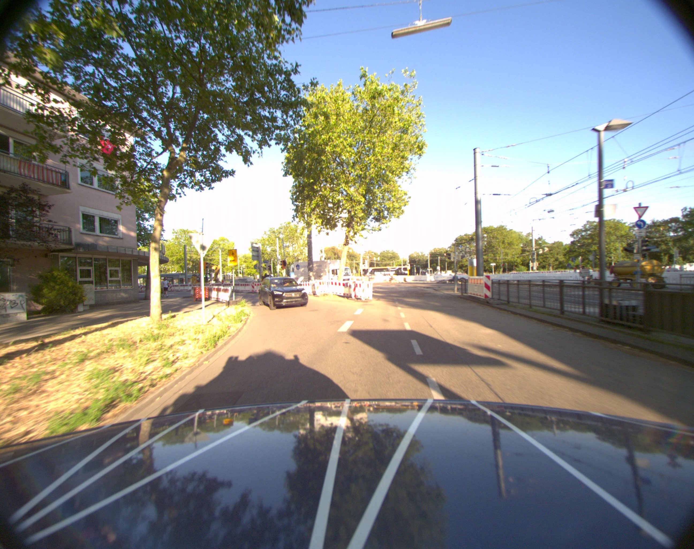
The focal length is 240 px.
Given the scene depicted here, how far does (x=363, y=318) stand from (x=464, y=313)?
12.4 ft

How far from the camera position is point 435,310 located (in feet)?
33.0

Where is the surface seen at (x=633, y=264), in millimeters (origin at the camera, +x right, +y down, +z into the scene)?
(18963, -858, 16207)

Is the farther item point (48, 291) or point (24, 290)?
point (24, 290)

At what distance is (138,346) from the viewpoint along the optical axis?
5.85 metres

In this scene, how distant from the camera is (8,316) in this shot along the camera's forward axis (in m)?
8.84

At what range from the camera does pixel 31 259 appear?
11844mm

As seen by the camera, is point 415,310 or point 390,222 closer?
point 415,310

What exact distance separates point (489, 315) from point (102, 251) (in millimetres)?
18004

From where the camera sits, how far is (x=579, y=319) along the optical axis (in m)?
6.05

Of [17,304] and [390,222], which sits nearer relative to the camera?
[17,304]

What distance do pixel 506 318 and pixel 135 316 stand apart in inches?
606

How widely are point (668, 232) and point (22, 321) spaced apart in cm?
11018

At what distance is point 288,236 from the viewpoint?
70077 mm

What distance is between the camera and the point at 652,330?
4.34 metres

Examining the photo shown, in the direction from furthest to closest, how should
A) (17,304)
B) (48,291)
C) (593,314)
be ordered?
(48,291), (17,304), (593,314)

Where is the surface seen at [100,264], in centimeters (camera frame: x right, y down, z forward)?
(-1506, -76, 1483)

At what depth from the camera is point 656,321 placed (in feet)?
14.1

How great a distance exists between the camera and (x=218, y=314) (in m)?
10.7

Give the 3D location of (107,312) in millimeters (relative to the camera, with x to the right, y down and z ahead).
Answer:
(-12367, 1810, 12504)

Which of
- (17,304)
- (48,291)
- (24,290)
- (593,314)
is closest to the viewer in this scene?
(593,314)

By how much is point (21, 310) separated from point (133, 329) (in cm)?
568

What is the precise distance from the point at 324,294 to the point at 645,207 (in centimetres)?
2171
